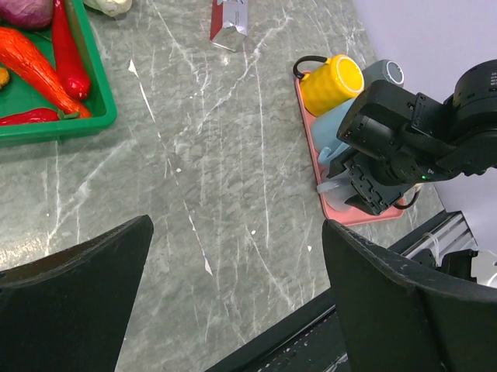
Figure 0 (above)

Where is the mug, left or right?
Right
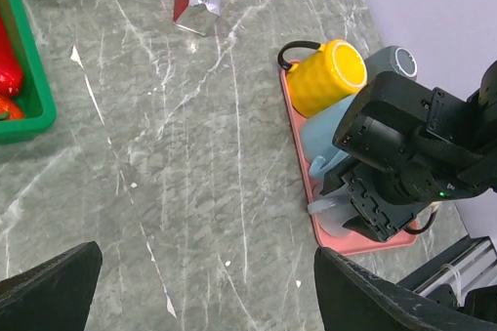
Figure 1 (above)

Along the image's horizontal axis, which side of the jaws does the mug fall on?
Right
